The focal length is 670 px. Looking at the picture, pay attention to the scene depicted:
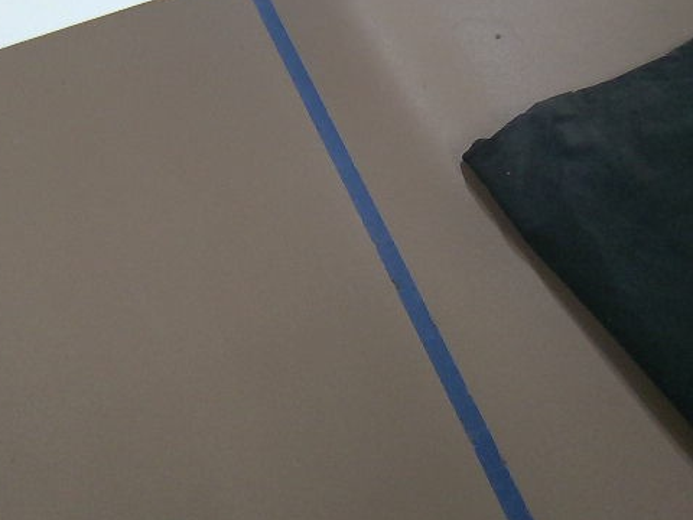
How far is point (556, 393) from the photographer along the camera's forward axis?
313 millimetres

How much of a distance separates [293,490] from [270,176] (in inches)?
6.40

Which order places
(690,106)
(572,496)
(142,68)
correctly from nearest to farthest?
(572,496) → (690,106) → (142,68)

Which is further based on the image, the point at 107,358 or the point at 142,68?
the point at 142,68

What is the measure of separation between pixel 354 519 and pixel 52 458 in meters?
0.140

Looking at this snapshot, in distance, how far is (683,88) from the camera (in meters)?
0.373

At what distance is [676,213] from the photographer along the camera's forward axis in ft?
1.118

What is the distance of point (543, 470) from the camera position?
0.300 metres

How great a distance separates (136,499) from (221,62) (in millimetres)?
244

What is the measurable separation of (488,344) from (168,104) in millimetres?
226

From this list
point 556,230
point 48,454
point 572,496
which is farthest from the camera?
point 556,230

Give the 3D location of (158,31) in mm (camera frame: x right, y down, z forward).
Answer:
(-116, -141, 413)

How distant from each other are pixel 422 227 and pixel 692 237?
0.450ft

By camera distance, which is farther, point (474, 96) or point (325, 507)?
point (474, 96)

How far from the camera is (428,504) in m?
0.297

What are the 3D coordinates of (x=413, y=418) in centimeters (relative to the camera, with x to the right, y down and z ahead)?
(3.1, 7.3, 31.2)

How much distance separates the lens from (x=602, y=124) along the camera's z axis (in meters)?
0.365

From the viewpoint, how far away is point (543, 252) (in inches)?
13.43

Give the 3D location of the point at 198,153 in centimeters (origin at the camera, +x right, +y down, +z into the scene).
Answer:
(-8.2, -5.9, 37.6)

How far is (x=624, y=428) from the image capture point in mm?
306

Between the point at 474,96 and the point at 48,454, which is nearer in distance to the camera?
the point at 48,454

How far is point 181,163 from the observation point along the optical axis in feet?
1.228

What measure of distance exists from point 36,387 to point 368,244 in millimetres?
175
